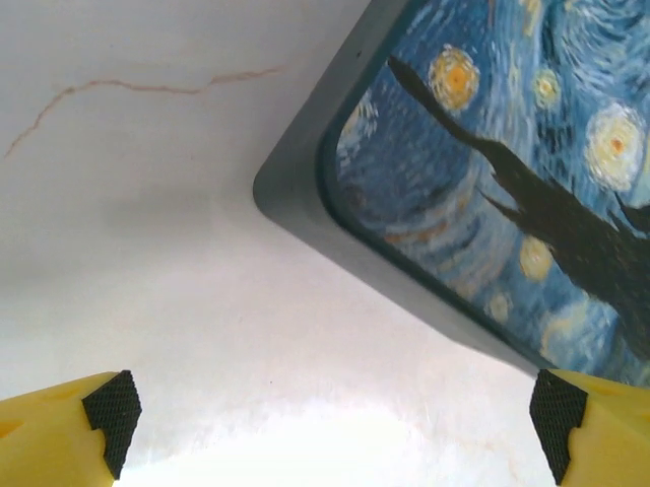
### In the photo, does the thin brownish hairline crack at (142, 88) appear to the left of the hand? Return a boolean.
true

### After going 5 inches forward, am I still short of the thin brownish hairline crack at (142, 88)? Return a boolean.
false

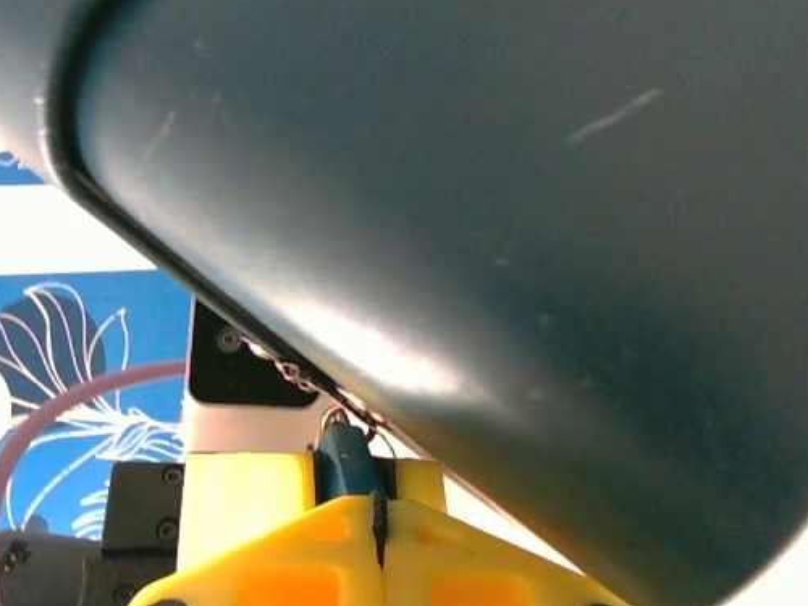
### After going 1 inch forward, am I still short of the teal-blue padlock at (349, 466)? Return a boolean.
false

